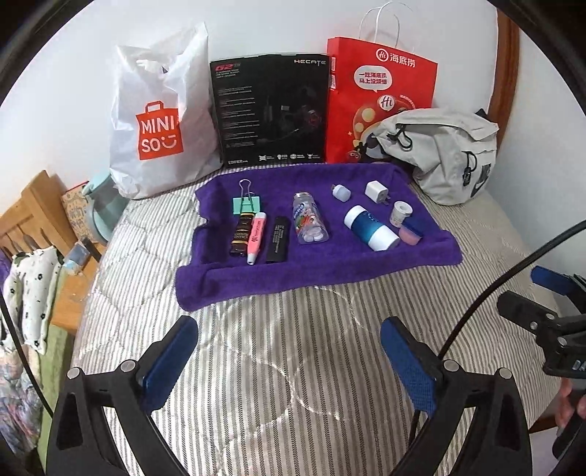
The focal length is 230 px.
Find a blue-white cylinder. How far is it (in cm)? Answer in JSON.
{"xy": [370, 227], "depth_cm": 27.7}
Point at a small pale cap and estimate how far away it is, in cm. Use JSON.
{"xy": [341, 190], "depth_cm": 34.6}
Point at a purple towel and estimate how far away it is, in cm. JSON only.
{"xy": [255, 278], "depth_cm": 24.4}
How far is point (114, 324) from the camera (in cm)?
22.9
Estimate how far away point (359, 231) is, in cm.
28.9
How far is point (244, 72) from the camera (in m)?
0.289
